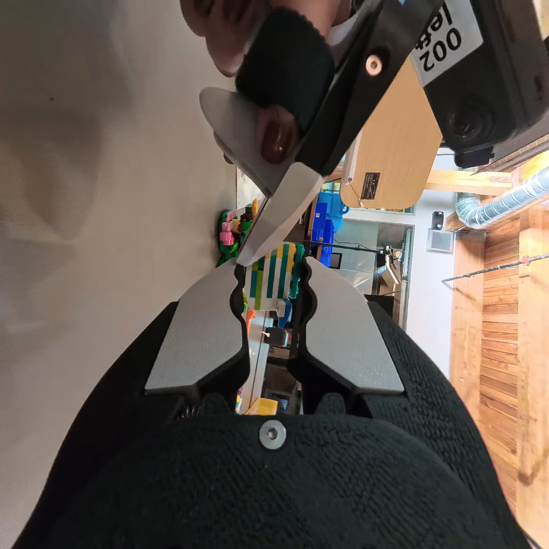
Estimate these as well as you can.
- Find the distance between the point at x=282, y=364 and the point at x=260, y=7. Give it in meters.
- 2.237 m
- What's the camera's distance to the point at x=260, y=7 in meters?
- 0.090 m
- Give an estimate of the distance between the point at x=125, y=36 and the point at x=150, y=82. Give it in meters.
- 0.021 m
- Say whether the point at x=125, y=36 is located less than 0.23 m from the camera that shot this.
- yes
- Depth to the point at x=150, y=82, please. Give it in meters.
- 0.134 m
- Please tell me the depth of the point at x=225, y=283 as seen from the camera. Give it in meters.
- 0.104 m
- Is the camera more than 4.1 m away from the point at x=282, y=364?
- no
